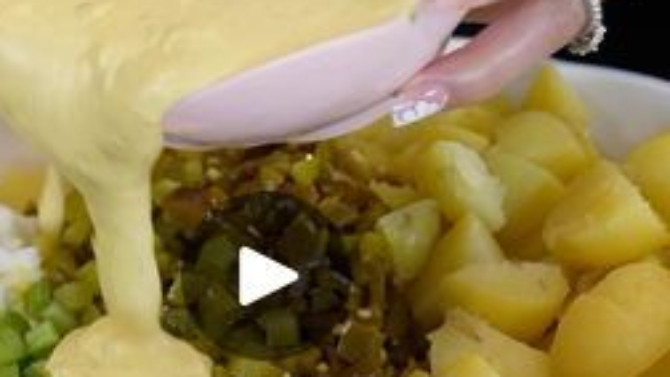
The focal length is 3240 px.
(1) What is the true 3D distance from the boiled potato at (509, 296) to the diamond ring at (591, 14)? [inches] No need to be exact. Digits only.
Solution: 4
